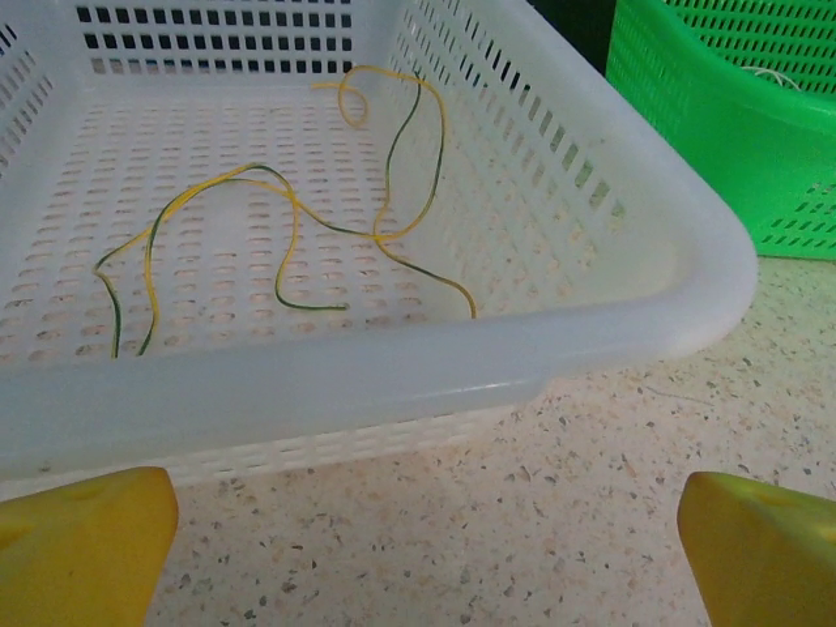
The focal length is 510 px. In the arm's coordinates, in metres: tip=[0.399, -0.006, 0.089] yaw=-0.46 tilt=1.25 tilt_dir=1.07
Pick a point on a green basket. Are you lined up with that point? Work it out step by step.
Green basket: at (759, 137)
Where the gripper would land if lowered vertically: (424, 499)
Gap right in the image ≈ 0.142 m
Gap up in the image ≈ 0.164 m
Image right, in the arm's axes = (cos(yaw), sin(yaw)) = (cos(-0.46), sin(-0.46)) = (0.896, -0.444)
Image up, in the arm's axes = (-sin(yaw), cos(yaw)) = (0.444, 0.896)
Move = gap right × image right + gap up × image up = 0.142 × (0.896, -0.444) + 0.164 × (0.444, 0.896) = (0.200, 0.084) m
Goal = tip + move = (0.399, -0.006) + (0.200, 0.084) = (0.599, 0.078) m
Length of the move = √(0.200² + 0.084²) = 0.217 m
Lined up (within 0.02 m)? 0.217 ≥ 0.02, so no
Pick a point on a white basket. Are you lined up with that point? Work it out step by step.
White basket: at (598, 257)
Where the gripper would land if lowered vertically: (424, 499)
Gap right in the image ≈ 0.047 m
Gap up in the image ≈ 0.069 m
Image right, in the arm's axes = (cos(yaw), sin(yaw)) = (cos(-0.46), sin(-0.46)) = (0.896, -0.444)
Image up, in the arm's axes = (-sin(yaw), cos(yaw)) = (0.444, 0.896)
Move = gap right × image right + gap up × image up = 0.047 × (0.896, -0.444) + 0.069 × (0.444, 0.896) = (0.073, 0.041) m
Goal = tip + move = (0.399, -0.006) + (0.073, 0.041) = (0.472, 0.035) m
Length of the move = √(0.073² + 0.041²) = 0.084 m
Lined up (within 0.02 m)? 0.084 ≥ 0.02, so no
